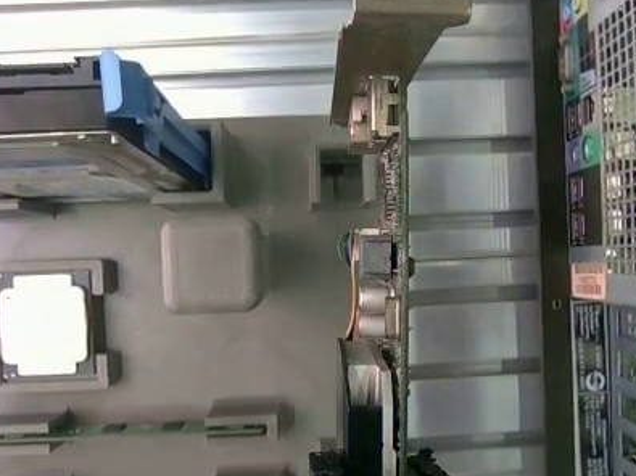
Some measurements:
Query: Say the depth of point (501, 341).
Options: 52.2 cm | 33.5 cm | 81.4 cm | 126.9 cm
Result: 33.5 cm
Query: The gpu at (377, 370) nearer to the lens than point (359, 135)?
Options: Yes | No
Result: Yes
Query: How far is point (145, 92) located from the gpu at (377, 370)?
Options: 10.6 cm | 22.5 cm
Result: 10.6 cm
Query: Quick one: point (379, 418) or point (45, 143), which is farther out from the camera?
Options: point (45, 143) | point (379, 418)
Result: point (45, 143)
